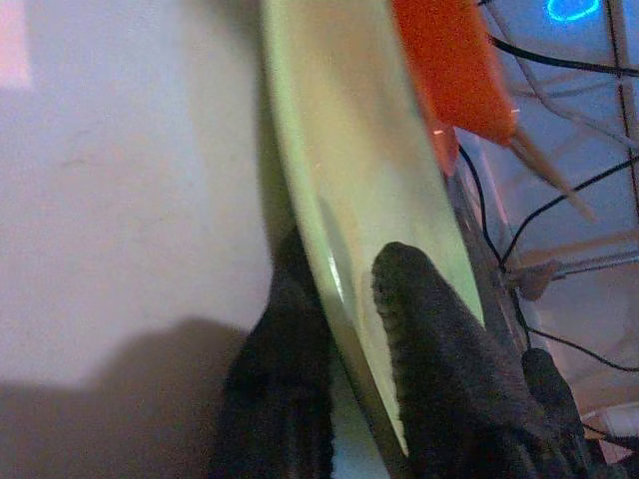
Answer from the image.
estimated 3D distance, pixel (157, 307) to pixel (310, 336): 27 millimetres.
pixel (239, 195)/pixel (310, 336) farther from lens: Pixel (239, 195).
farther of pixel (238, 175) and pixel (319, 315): Pixel (238, 175).
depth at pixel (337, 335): 74 millimetres.
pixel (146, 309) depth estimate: 69 millimetres.
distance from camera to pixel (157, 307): 71 millimetres.
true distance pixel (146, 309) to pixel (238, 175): 38 millimetres.
